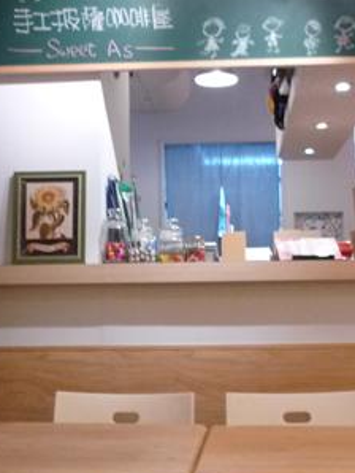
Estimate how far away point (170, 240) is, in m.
2.587
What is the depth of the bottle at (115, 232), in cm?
247.0
